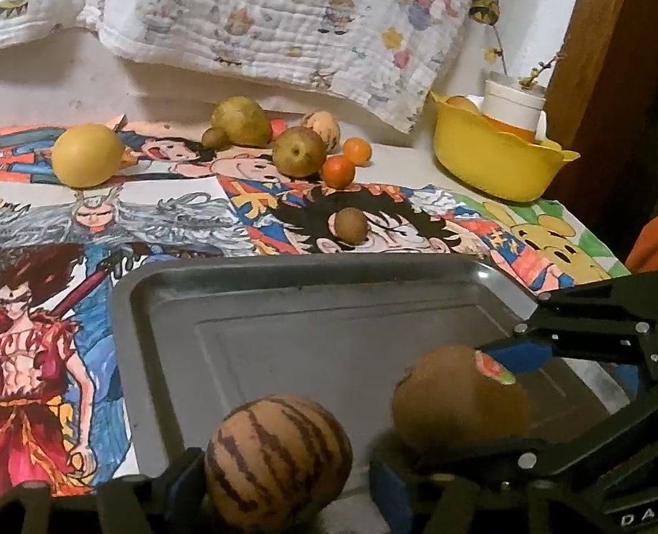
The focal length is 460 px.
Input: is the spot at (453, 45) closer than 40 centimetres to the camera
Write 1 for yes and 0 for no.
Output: 0
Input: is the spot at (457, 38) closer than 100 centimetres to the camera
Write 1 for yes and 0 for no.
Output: 1
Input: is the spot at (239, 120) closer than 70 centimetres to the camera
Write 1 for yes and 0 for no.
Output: 1
